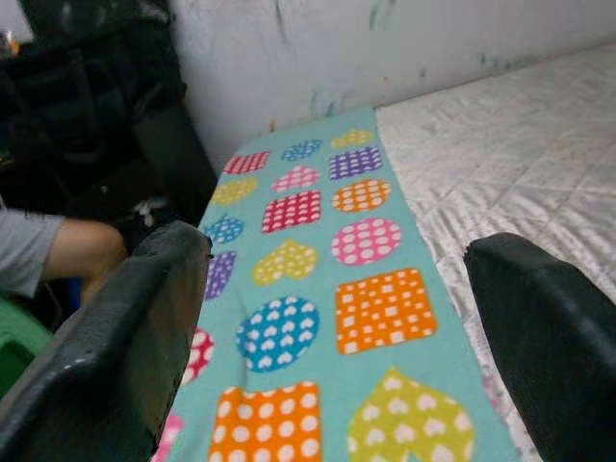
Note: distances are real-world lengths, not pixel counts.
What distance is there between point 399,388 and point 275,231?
0.437m

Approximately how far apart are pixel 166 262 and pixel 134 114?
1.002 metres

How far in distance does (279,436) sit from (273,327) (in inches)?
6.66

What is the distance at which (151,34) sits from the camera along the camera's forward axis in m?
0.976

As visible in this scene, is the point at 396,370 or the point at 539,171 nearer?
the point at 396,370

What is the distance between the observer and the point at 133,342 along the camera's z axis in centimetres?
5.9

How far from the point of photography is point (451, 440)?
375 mm

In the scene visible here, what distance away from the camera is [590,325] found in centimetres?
6.2

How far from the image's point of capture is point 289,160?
1.078 m

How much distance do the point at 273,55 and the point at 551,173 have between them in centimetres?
86.7

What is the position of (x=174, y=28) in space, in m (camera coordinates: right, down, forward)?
(-0.403, -0.599, 1.173)

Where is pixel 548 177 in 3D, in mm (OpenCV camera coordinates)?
(421, -86, 681)

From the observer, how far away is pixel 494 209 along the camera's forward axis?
652 millimetres

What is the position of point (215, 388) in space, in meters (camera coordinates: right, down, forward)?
(-0.123, 0.213, 0.513)

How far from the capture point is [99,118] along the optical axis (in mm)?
941

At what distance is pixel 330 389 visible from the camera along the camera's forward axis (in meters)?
0.462

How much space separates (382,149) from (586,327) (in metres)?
0.944

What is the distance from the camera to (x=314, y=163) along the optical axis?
1015mm

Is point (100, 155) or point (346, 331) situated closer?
point (346, 331)

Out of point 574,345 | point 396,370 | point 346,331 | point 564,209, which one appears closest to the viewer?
point 574,345

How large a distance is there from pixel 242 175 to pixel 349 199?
0.380 m

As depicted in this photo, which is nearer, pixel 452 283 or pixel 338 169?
pixel 452 283

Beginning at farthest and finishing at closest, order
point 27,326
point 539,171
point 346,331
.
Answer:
point 27,326, point 539,171, point 346,331
